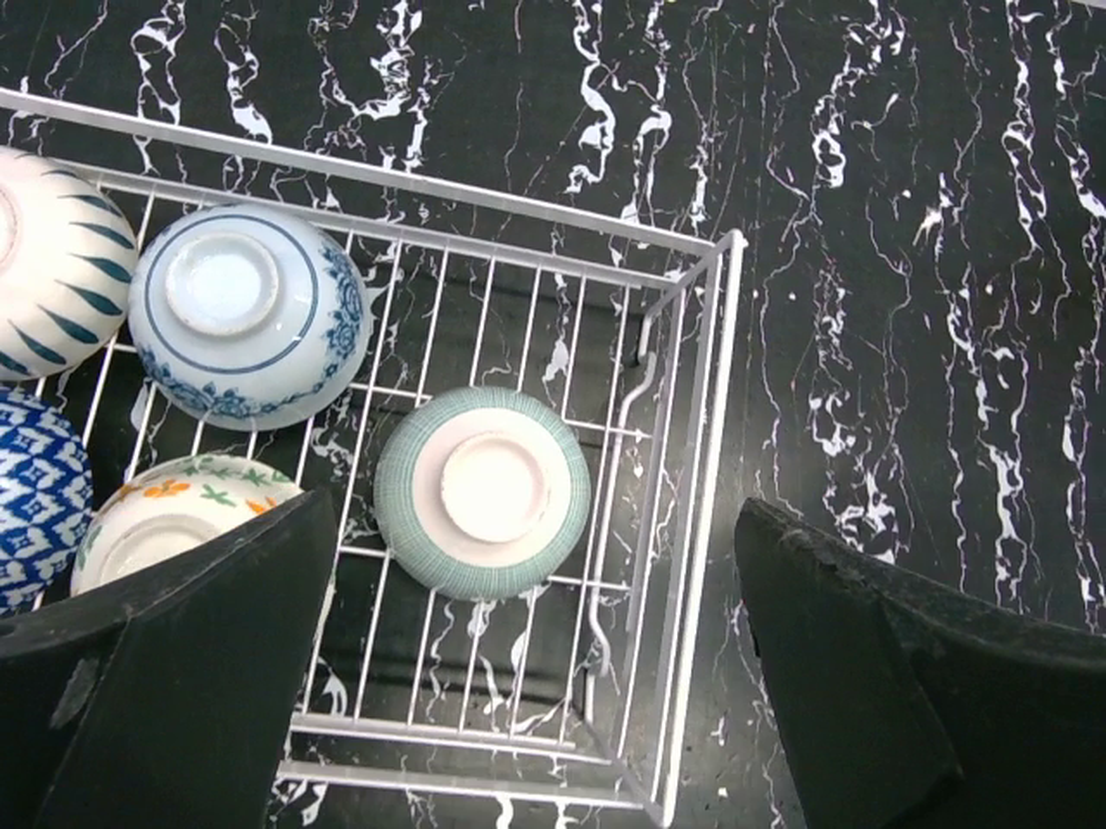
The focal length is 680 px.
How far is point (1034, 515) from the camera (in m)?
0.459
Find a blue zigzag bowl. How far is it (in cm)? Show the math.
Position in the image: (66, 240)
Opposite edges: (69, 171), (69, 367)
Span in pixels = 367 - 171 = 196 px
True span ≈ 9.2 cm
Distance from the camera = focal length * true span / span in pixels = 680 * 9.2 / 196 = 31.9 cm
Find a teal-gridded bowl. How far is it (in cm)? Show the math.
Position in the image: (481, 487)
Opposite edges: (375, 493), (590, 493)
Span in pixels = 590 - 375 = 215 px
True span ≈ 10.4 cm
Distance from the camera = focal length * true span / span in pixels = 680 * 10.4 / 215 = 32.9 cm
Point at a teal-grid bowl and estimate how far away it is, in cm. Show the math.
Position in the image: (458, 579)
Opposite edges: (375, 493), (590, 493)
Span in pixels = 590 - 375 = 215 px
True span ≈ 10.4 cm
Distance from the camera = focal length * true span / span in pixels = 680 * 10.4 / 215 = 32.9 cm
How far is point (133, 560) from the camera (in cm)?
27.5
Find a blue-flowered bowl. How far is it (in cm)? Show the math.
Position in the image: (44, 461)
Opposite edges: (45, 405), (45, 586)
Span in pixels = 586 - 405 = 181 px
True span ≈ 8.4 cm
Distance from the camera = focal length * true span / span in pixels = 680 * 8.4 / 181 = 31.6 cm
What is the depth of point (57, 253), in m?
0.298
